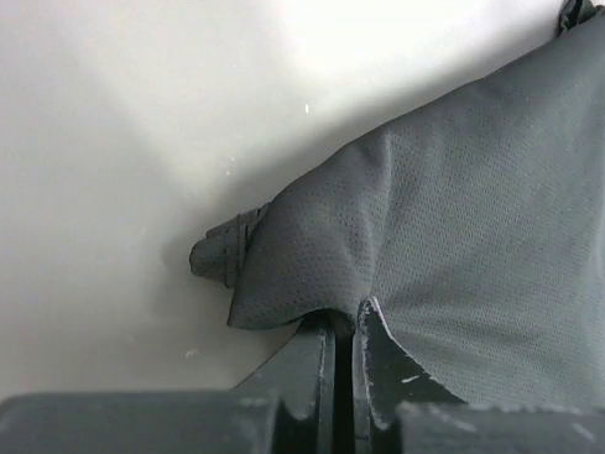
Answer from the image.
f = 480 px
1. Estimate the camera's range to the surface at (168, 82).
I'd say 118 mm.
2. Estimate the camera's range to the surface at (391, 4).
I'd say 152 mm.
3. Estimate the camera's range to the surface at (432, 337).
I'd say 154 mm.
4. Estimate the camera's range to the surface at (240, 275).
I'd say 120 mm.
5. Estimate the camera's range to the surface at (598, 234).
I'd say 198 mm.
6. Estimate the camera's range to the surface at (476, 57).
I'd say 177 mm.
